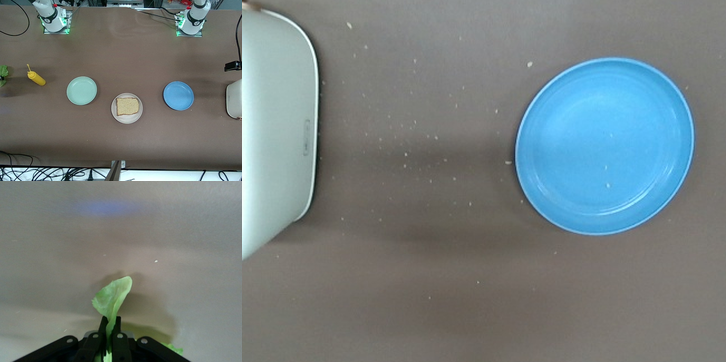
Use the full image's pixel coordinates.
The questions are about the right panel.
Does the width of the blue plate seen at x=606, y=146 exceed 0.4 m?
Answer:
No.
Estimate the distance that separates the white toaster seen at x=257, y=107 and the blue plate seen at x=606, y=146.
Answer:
0.357 m
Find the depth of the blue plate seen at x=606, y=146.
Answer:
About 0.496 m from the camera.
